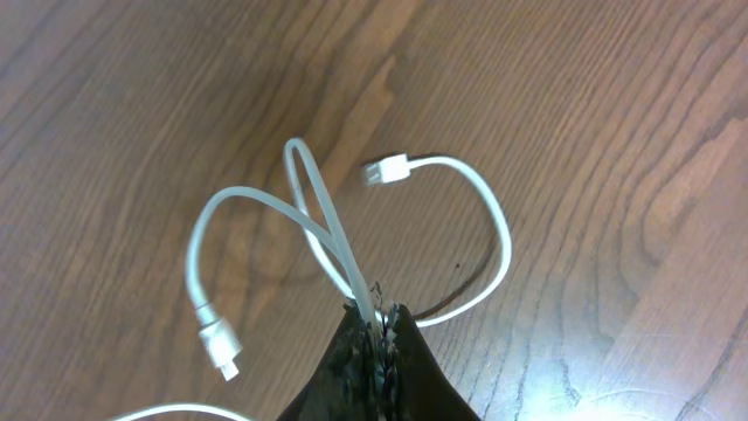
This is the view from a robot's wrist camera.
- To grasp the plug seen at [222, 344], what opening width is needed? No need to be exact. Spell it out.
- Two centimetres
- How long is the plug seen at [222, 344] in reality? No need to be exact. Spell it out.
- Three centimetres
